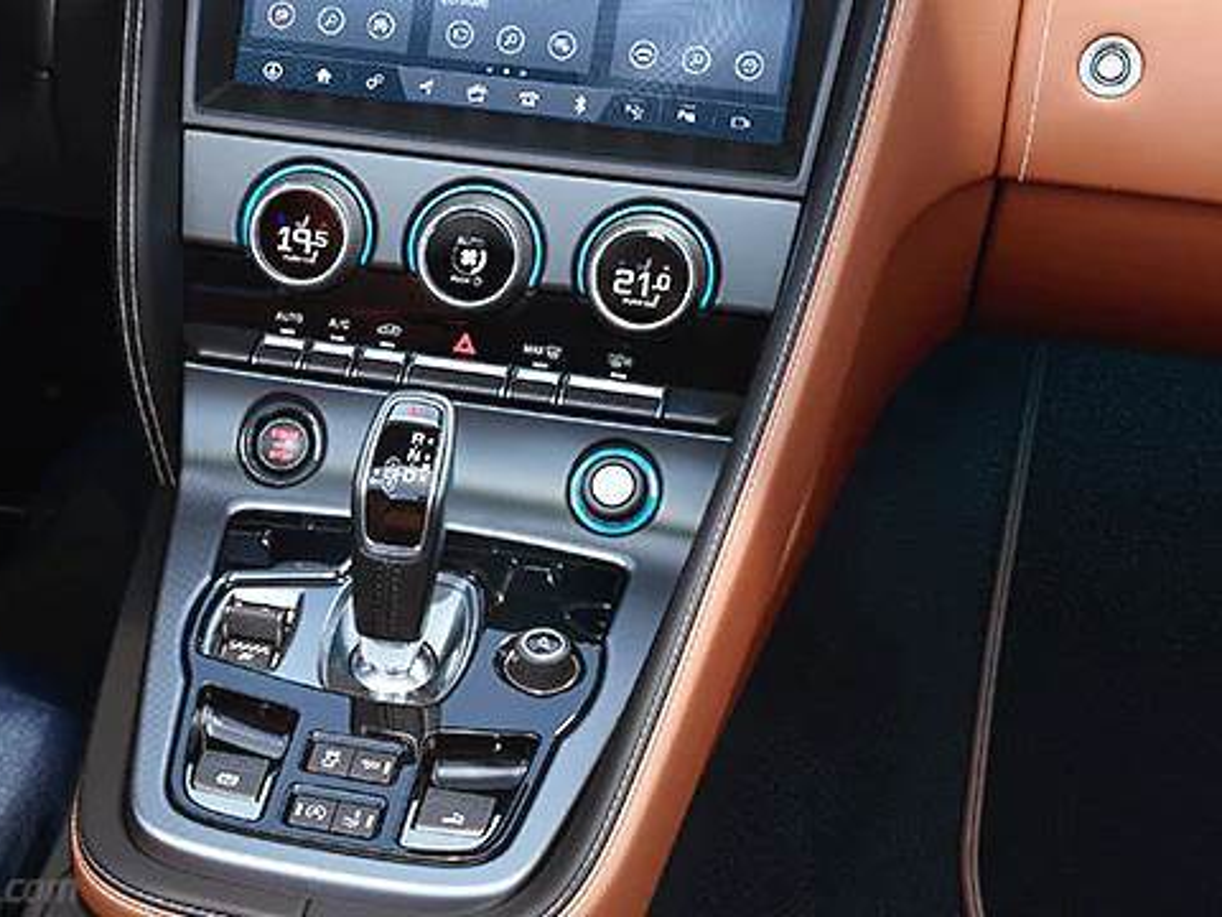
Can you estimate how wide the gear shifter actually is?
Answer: 0.03 m
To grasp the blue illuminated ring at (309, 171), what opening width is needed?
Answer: 0.05 m
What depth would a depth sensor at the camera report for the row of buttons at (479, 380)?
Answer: 1.47 m
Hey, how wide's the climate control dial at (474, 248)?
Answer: 0.05 m
